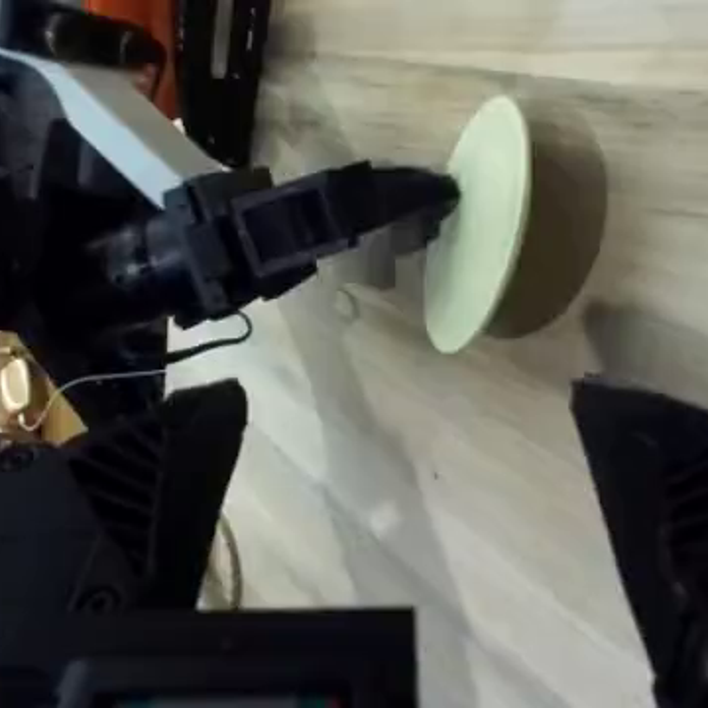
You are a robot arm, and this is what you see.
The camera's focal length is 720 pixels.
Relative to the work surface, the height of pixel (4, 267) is 18.4 cm.
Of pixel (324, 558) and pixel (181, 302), pixel (324, 558) is lower.
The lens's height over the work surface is 26.0 cm.
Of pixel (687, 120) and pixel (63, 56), pixel (687, 120) is lower.
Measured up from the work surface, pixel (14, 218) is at 17.7 cm.
